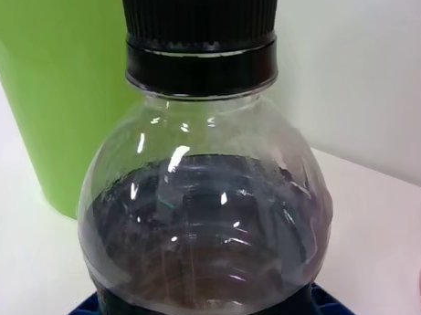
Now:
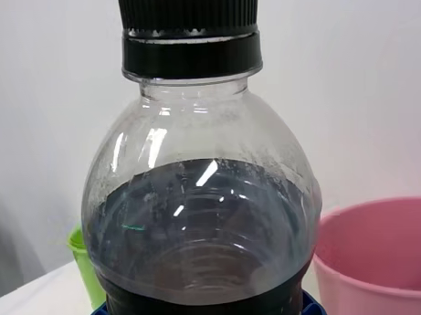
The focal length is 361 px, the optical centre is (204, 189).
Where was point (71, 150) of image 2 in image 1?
out of view
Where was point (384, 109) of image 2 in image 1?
out of view
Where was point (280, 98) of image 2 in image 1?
out of view
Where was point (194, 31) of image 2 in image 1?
moved
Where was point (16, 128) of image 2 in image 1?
out of view
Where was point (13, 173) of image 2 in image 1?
out of view
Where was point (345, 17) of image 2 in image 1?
out of view
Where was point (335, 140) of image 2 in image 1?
out of view
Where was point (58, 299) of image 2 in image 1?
out of view
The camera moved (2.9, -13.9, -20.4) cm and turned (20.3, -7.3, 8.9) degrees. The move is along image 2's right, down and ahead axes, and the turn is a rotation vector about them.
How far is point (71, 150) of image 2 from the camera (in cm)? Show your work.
In image 1: out of view, so can't triangulate
Estimated depth: about 84.1 cm
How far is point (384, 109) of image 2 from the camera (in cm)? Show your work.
In image 1: out of view, so can't triangulate
Estimated depth: about 36.1 cm
